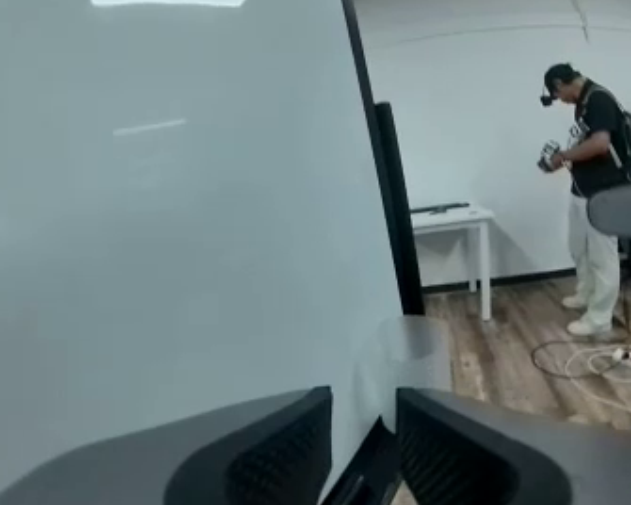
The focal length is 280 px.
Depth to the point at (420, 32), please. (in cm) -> About 186.8 cm
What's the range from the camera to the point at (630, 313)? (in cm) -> About 117.2 cm
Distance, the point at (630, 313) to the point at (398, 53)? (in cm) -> About 264.6 cm
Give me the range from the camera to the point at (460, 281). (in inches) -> About 91.0 in
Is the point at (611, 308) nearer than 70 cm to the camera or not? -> No
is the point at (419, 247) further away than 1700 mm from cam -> Yes
